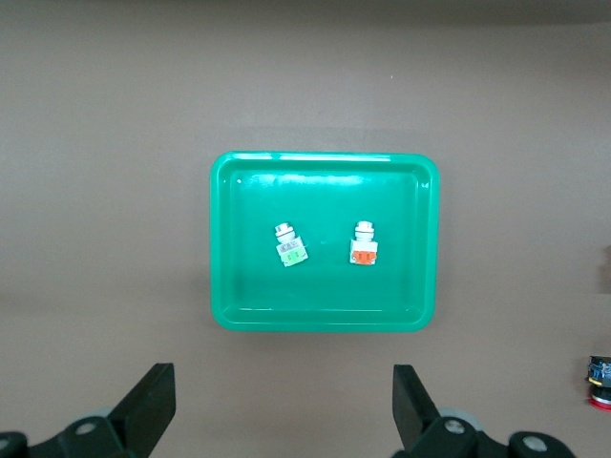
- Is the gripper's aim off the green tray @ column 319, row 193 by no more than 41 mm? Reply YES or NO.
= NO
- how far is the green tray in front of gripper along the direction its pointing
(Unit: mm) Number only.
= 405
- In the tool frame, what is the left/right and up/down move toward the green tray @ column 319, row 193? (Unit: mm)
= 26 to the right; 88 up
